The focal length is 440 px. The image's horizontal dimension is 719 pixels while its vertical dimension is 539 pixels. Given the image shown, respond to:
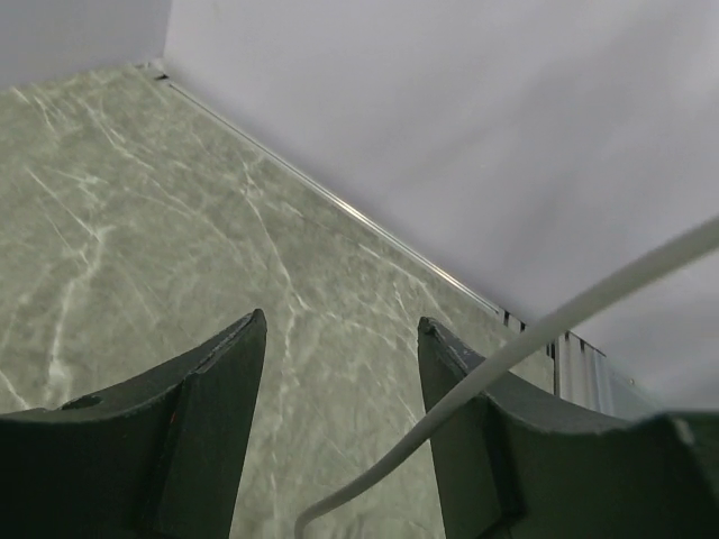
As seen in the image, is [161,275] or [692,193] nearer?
[161,275]

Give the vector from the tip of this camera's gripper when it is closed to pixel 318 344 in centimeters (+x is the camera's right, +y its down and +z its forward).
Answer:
(-3.3, 5.2, 28.0)

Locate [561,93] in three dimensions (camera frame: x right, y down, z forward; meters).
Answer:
(0.230, -0.203, 0.494)

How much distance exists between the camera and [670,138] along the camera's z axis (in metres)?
0.482

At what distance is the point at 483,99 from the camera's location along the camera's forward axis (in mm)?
526

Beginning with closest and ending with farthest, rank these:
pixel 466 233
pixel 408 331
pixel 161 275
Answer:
1. pixel 161 275
2. pixel 408 331
3. pixel 466 233

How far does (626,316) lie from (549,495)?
670 millimetres

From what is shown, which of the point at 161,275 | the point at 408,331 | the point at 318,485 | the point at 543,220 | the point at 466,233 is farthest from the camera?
the point at 466,233

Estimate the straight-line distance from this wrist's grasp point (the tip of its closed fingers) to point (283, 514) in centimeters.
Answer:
23.4

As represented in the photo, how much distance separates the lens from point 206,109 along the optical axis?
1.961 feet

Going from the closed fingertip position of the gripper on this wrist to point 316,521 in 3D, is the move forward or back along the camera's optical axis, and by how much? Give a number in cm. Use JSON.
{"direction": "forward", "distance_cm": 17.4}

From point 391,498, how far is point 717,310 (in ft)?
1.669

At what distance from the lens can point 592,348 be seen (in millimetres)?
663

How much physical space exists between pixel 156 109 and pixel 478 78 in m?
0.395

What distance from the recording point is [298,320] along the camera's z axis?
0.438 metres

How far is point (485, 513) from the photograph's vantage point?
2.97 inches

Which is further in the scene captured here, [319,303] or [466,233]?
[466,233]

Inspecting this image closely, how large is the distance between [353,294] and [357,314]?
0.091 ft

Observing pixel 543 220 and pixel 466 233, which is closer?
pixel 543 220

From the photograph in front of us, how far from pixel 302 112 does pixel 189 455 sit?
592 millimetres

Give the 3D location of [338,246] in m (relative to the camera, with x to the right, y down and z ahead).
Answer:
(-0.024, -0.032, 0.542)

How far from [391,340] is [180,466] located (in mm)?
407

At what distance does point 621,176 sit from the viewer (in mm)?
521

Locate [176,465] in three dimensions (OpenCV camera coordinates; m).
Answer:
(-0.033, 0.035, 0.079)

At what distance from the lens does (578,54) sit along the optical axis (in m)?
0.469

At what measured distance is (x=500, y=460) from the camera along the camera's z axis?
0.061 meters

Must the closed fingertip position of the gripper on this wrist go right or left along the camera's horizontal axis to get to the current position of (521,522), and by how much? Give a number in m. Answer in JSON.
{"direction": "right", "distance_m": 0.030}
